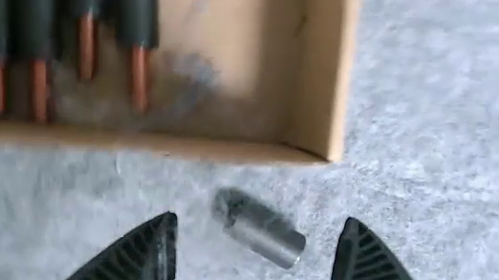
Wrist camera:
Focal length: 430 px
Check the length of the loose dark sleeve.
around 0.05 m
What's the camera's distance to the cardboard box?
The depth is 0.16 m.
